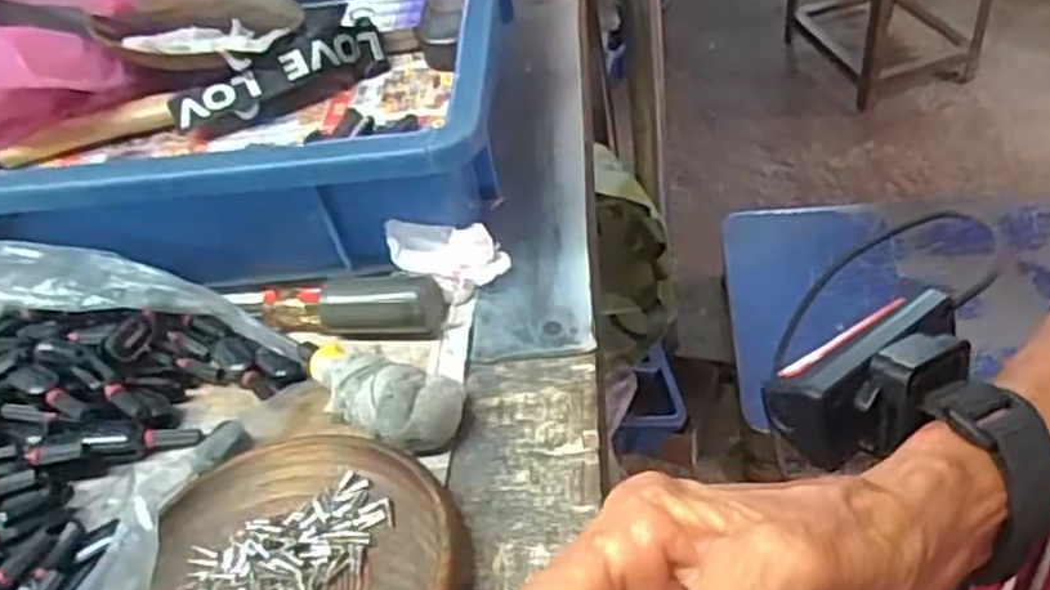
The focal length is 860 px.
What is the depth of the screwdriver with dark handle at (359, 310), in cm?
36.5
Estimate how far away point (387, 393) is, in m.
0.32
